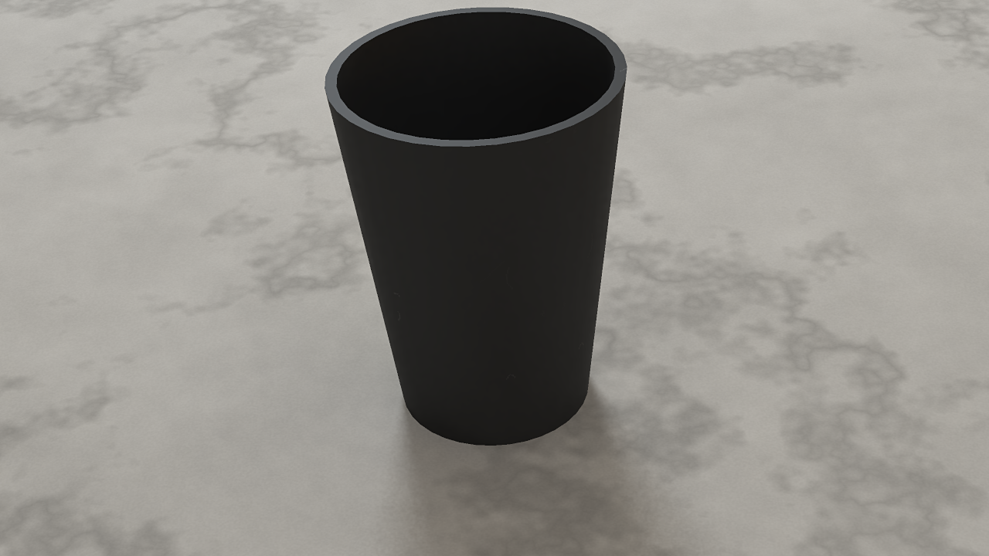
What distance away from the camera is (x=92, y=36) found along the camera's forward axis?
2.192ft

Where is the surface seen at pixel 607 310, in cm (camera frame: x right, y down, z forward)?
(3.5, 1.0, 48.7)

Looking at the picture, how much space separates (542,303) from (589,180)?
36 mm

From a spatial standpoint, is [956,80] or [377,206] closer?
[377,206]

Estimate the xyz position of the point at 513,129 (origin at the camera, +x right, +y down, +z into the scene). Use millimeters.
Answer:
(5, -42, 446)

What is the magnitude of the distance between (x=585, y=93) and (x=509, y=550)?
0.400 ft

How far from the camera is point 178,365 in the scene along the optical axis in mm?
475

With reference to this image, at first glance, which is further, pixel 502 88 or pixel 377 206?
pixel 502 88

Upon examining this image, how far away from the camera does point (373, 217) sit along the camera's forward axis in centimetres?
40.1

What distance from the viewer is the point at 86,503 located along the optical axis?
42.6 centimetres

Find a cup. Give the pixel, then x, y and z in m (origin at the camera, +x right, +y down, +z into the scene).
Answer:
(484, 210), at (-0.003, -0.016, 0.383)

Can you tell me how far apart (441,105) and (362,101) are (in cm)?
2.8

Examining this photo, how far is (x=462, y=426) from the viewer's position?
434mm

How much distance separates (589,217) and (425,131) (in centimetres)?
6.5

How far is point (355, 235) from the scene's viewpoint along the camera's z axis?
0.529 meters

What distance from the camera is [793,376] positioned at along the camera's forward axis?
0.456 metres

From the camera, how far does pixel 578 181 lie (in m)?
0.390

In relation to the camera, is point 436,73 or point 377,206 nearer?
point 377,206
